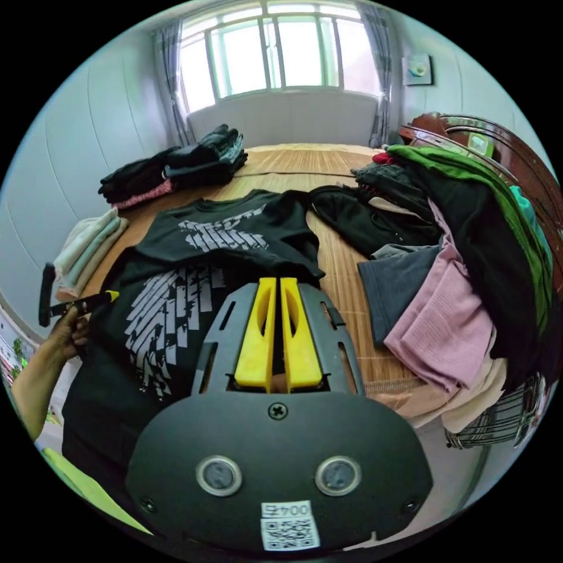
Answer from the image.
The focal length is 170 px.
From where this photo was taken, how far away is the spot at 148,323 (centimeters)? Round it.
26 cm

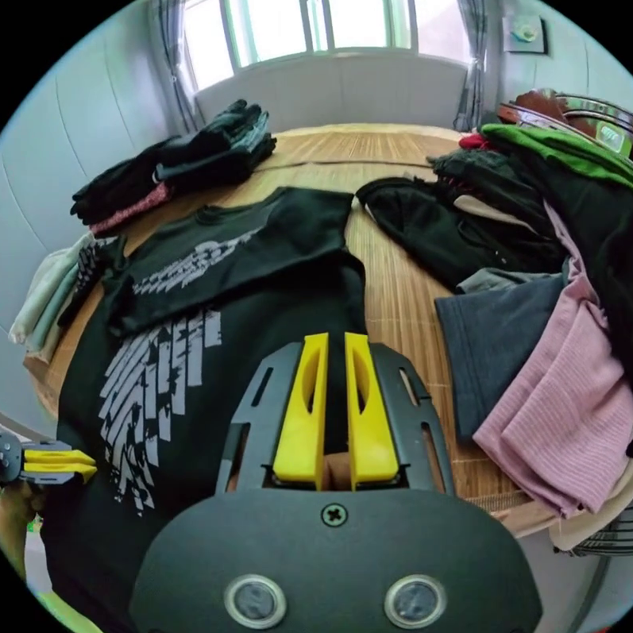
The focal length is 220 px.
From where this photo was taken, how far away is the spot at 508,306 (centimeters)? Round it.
19 cm

